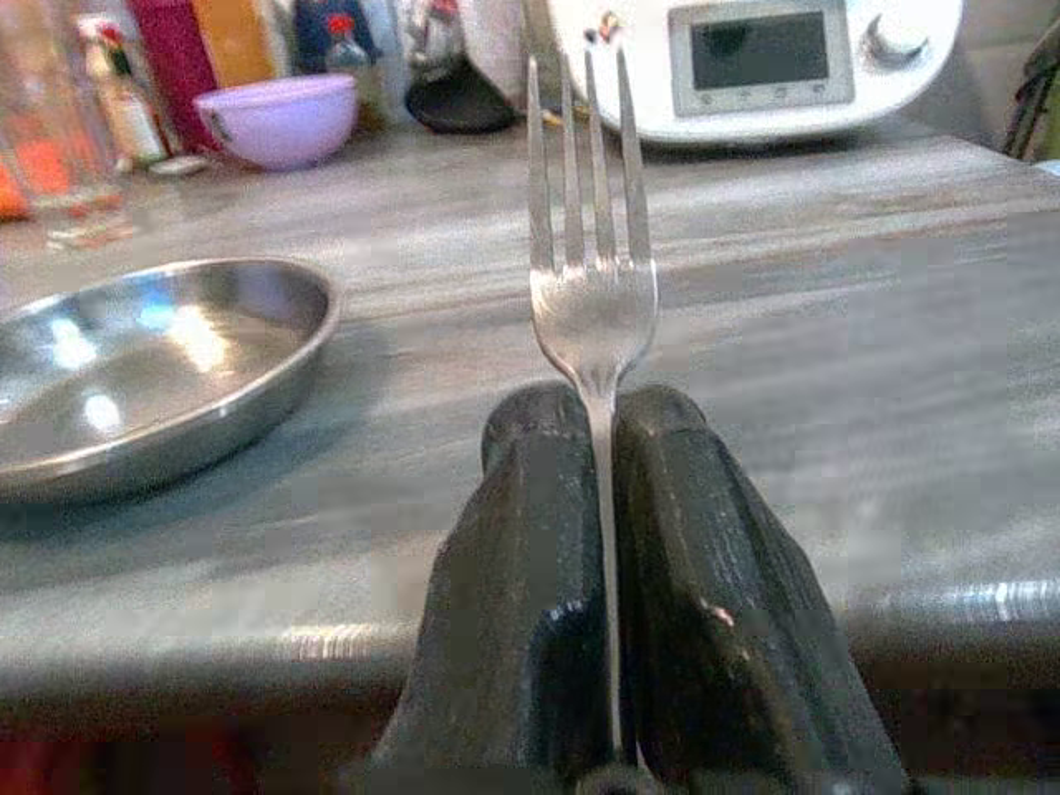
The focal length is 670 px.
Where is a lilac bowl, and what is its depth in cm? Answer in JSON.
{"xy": [289, 123], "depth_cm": 56.2}
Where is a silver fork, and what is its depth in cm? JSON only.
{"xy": [593, 305], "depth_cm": 12.0}
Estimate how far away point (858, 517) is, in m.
0.170
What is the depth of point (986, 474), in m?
0.180
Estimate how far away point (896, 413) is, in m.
0.206
